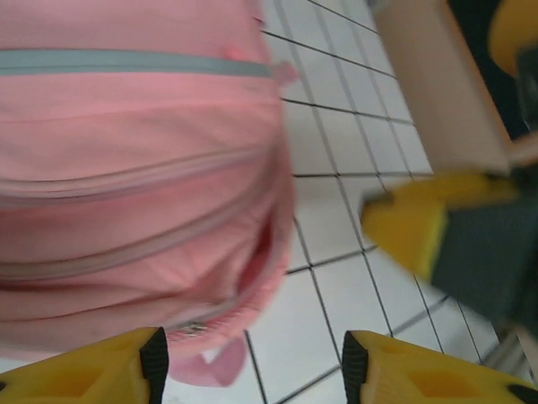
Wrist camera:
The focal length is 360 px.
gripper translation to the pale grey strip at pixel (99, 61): 7.1 cm left, 6.5 cm up and 10.9 cm forward
